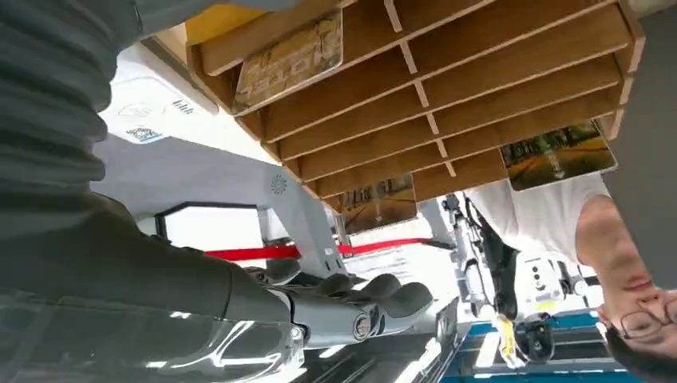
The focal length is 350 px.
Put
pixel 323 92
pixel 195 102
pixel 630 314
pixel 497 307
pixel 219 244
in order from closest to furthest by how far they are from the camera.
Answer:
pixel 323 92 → pixel 195 102 → pixel 630 314 → pixel 497 307 → pixel 219 244

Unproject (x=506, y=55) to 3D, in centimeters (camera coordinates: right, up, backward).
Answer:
(9.1, 7.6, -18.6)

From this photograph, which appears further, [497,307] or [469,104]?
[497,307]

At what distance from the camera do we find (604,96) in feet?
0.675

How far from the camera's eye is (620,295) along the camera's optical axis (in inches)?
26.43

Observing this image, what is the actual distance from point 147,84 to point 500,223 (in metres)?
0.850

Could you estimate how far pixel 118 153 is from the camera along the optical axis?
2.005m

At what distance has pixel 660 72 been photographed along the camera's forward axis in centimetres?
30.2

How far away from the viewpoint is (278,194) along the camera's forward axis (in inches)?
62.69

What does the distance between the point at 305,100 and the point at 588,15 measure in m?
0.154

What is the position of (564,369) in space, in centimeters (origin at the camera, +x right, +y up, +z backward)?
(245.4, -190.6, -372.4)

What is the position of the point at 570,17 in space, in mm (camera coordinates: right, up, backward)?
(105, 80, -154)

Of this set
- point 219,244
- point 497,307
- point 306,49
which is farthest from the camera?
point 219,244

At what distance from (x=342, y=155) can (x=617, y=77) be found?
16.4 centimetres

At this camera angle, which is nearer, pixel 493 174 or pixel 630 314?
pixel 493 174

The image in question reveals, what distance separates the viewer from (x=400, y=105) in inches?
8.12

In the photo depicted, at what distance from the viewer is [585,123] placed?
21.0 cm

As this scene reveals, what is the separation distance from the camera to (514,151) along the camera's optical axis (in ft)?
0.735

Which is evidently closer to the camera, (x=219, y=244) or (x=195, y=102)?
(x=195, y=102)

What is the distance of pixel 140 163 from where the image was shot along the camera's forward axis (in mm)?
2206

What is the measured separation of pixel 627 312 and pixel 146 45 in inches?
33.75

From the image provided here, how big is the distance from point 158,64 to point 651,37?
422mm

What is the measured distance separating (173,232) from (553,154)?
3692 millimetres
